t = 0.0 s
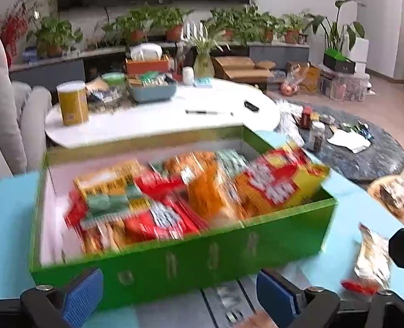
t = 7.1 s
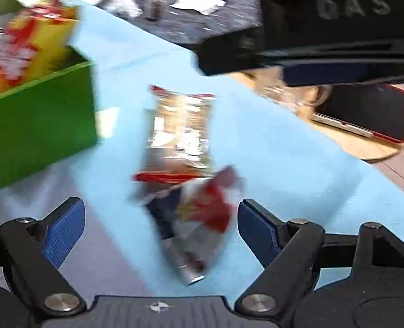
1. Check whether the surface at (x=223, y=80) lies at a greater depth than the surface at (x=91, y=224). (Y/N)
Y
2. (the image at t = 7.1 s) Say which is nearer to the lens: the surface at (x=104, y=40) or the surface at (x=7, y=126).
the surface at (x=7, y=126)
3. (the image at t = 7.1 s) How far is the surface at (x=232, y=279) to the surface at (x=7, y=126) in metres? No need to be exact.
0.16 m
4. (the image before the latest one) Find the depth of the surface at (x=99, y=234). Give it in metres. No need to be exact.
0.24 m
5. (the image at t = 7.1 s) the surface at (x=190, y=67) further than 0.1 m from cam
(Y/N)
Y
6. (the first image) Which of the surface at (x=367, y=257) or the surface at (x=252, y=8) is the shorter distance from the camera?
the surface at (x=367, y=257)
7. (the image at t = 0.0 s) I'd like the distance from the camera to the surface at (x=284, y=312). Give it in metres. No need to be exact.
0.11 m
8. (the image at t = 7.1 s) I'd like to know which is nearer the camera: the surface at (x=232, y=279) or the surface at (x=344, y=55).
the surface at (x=344, y=55)
